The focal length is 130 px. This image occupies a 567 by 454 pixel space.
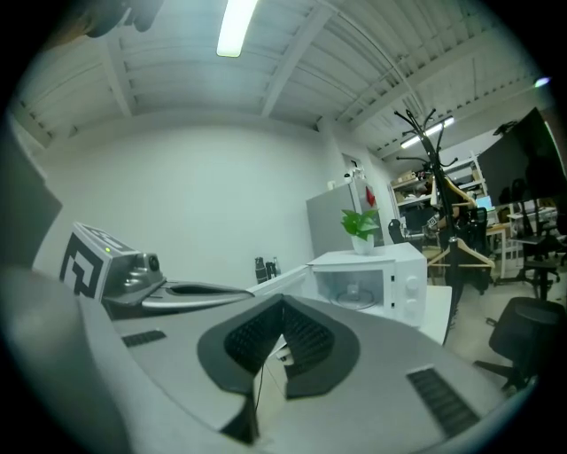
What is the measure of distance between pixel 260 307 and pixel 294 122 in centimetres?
223.3

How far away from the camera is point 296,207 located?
1.373 m

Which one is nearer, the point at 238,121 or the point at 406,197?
the point at 238,121

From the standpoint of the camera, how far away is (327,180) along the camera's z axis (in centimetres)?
165.4

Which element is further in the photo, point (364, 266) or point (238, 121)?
point (238, 121)

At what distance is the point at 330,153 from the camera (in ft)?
5.501

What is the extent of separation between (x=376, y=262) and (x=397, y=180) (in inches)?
125.78

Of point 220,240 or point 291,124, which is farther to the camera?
point 291,124

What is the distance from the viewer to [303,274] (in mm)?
505

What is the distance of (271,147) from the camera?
1.368 metres

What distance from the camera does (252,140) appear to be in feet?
4.221

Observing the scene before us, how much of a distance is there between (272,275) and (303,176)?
111.1 centimetres

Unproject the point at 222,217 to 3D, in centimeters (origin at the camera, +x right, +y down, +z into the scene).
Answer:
(-50.4, -7.3, 105.2)

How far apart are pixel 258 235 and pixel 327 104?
6.703 feet

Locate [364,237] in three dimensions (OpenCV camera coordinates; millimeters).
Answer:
(305, 40, 460)

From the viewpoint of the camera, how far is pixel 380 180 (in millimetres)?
2490

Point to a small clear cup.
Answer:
[354, 290]

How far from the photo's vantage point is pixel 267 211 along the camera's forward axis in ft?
4.024
